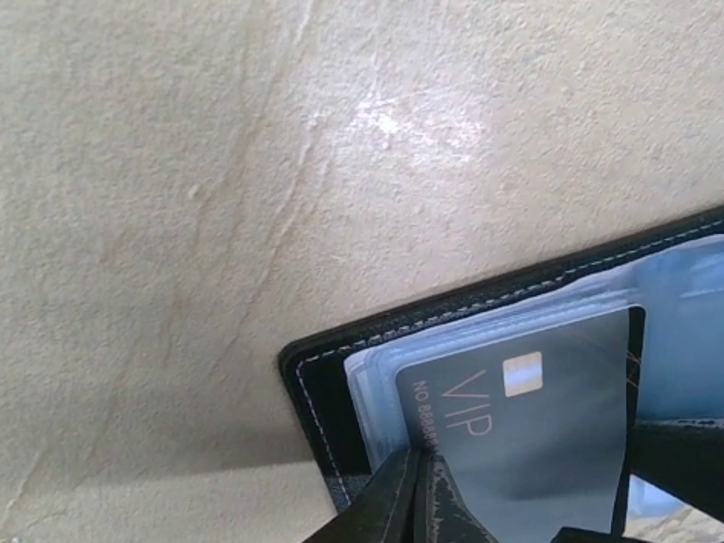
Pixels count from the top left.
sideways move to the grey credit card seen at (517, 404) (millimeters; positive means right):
+22
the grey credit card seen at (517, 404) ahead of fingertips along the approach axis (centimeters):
1
